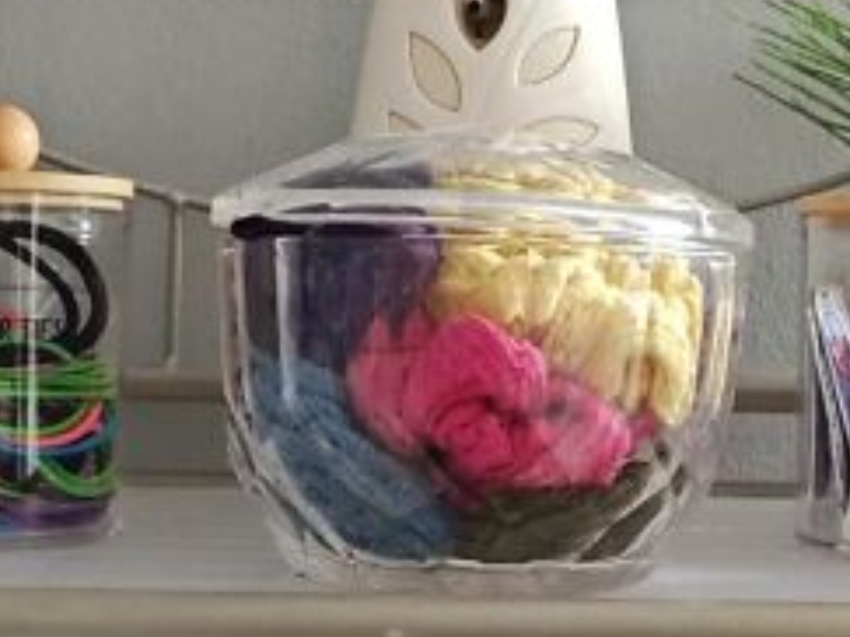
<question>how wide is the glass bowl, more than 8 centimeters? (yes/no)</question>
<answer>Yes</answer>
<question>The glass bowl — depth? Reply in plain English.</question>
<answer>The camera is 55.9 centimeters from the glass bowl.</answer>
